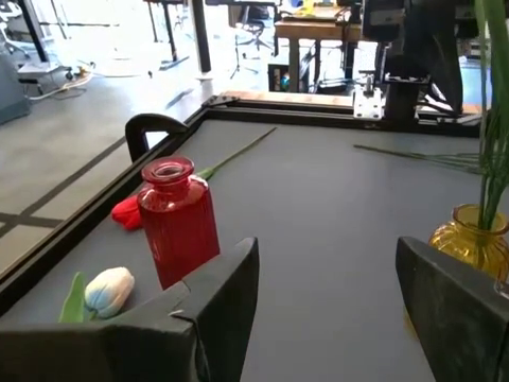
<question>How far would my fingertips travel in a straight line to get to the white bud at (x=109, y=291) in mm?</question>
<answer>About 243 millimeters.</answer>
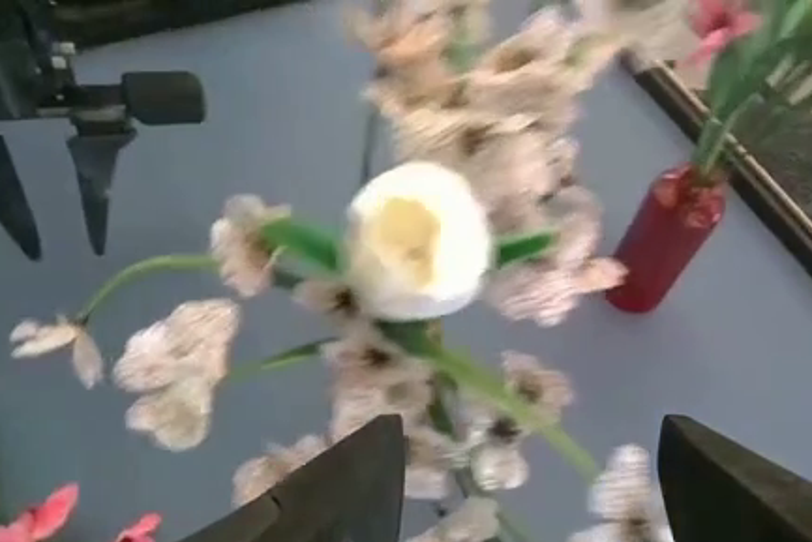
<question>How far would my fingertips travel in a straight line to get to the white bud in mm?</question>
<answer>About 49 millimeters.</answer>
